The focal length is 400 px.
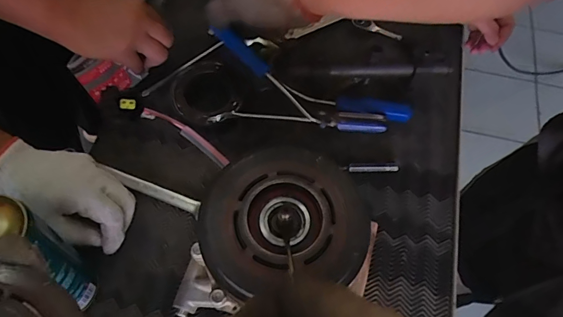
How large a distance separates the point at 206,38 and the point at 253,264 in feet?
1.374

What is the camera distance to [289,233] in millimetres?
271

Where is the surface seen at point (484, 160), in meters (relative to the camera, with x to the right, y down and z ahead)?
(0.827, 0.010, 1.596)

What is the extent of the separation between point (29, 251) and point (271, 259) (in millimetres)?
129

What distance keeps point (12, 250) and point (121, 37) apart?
1.072ft

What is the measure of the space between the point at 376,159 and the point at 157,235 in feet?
0.920

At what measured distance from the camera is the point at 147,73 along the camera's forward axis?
0.540 meters

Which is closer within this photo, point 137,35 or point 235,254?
point 235,254

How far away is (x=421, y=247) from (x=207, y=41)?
39.6cm

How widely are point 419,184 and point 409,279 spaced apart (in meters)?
0.117

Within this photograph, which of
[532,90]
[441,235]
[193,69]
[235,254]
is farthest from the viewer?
[532,90]

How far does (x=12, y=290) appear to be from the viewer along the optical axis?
18.6 cm

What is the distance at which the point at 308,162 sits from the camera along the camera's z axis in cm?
28.1

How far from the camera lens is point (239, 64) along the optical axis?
20.89 inches

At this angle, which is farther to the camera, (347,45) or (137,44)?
(347,45)

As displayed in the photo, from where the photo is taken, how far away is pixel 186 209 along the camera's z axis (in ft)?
1.533

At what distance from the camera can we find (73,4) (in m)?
0.421

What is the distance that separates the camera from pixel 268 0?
17.04 inches

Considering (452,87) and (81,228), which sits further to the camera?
(452,87)

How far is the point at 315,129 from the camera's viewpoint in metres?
0.506

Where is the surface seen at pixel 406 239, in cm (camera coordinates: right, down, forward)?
(14.4, 9.3, 45.5)

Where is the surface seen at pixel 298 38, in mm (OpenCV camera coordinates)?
(26, -174, 573)

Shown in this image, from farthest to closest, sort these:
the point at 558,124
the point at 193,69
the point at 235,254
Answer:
the point at 193,69, the point at 558,124, the point at 235,254
